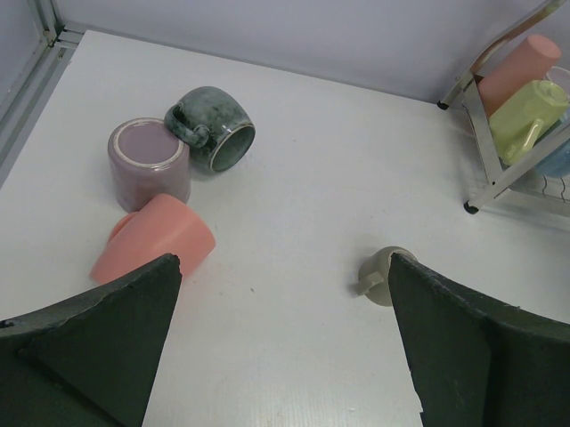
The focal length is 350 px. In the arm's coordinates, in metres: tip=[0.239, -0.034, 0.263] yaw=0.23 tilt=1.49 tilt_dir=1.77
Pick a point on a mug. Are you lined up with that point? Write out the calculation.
Mug: at (207, 119)
Where the gripper would land if lowered vertically: (221, 371)
Error right in the image ≈ -0.056 m
Error up in the image ≈ 0.249 m
Image right, in the arm's axes = (cos(yaw), sin(yaw)) = (cos(0.23), sin(0.23)) = (0.974, 0.228)
Image up, in the arm's axes = (-sin(yaw), cos(yaw)) = (-0.228, 0.974)
Move = error right * image right + error up * image up = -0.056 * (0.974, 0.228) + 0.249 * (-0.228, 0.974) = (-0.111, 0.230) m
Target = tip + move = (0.239, -0.034) + (-0.111, 0.230) = (0.128, 0.196) m
Distance to move = sqrt((-0.111)^2 + 0.230^2) = 0.255 m
Lined up (within 0.02 m)? 0.255 >= 0.02, so no
